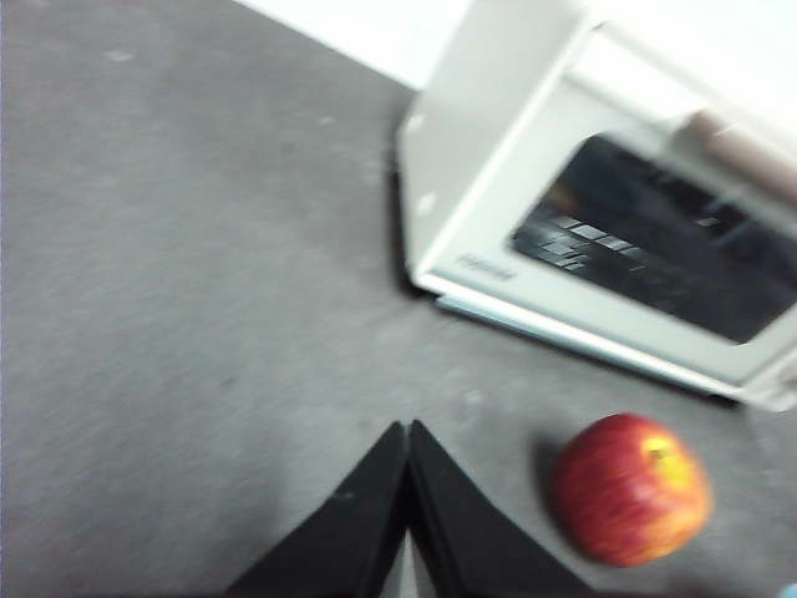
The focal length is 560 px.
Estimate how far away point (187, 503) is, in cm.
23.0
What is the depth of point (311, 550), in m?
0.08
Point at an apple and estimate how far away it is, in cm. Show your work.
Pixel: (631, 488)
Edges: (570, 535), (687, 447)
Apparent span = sqrt((687 - 570)^2 + (535 - 447)^2) = 146 px
Physical span ≈ 8.1 cm
Distance = focal length * physical span / apparent span = 560 * 8.1 / 146 = 31.1 cm
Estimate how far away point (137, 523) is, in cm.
21.6
